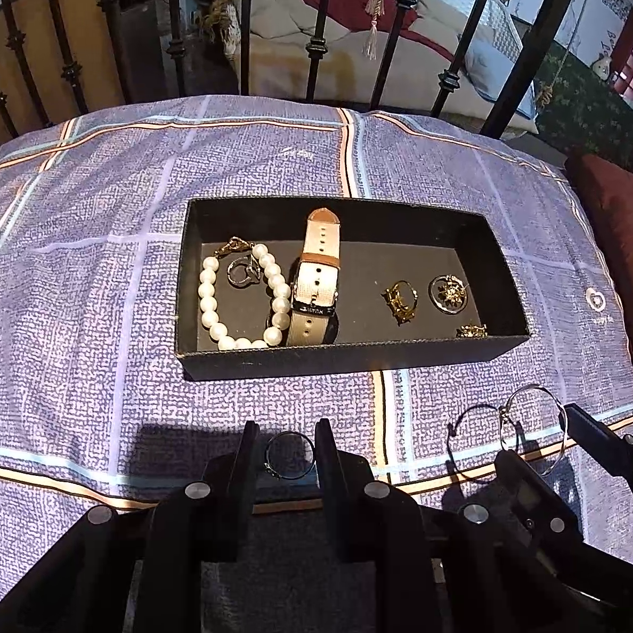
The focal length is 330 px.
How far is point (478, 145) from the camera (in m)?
0.289
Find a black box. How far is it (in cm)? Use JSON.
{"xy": [388, 241], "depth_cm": 21.9}
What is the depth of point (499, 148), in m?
0.301
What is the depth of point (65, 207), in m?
0.208
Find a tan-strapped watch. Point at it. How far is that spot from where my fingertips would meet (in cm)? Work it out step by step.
Where the fingertips would meet: pixel (288, 429), depth ≈ 13.1 cm
Tan-strapped watch: pixel (314, 287), depth ≈ 13.8 cm
Forward = object depth - fingertip depth = 13.8 - 13.1 = 0.7 cm
Right of the fingertips ≈ 1.1 cm
Down from the fingertips ≈ -5.9 cm
Total distance = √(forward² + right² + down²) = √(0.7² + 1.1² + (-5.9)²) = 6.0 cm
